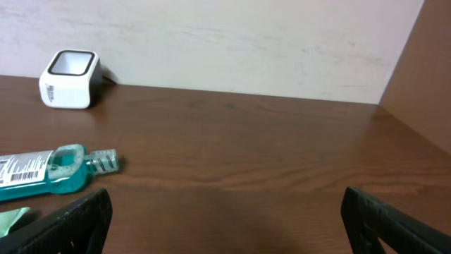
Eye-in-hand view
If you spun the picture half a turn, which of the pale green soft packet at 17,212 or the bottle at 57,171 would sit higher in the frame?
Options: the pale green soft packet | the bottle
the pale green soft packet
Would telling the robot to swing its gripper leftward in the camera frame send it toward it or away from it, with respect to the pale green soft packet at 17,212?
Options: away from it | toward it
toward it
